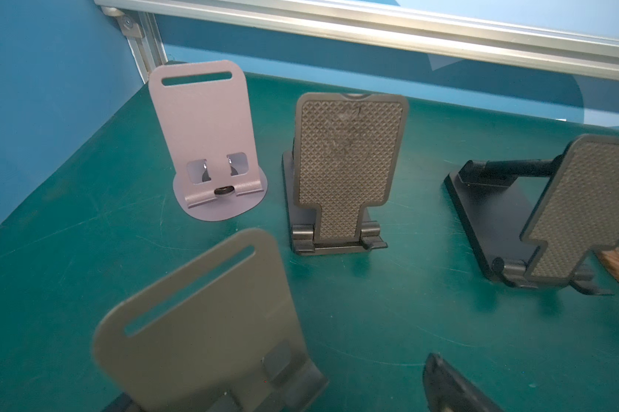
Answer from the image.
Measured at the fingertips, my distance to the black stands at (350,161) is 11.5 cm.
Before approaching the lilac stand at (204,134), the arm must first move 6.0 cm left and 6.5 cm up.
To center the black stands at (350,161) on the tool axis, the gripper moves 3.6 cm right and 5.2 cm up.
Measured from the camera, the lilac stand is 16.7 cm away.
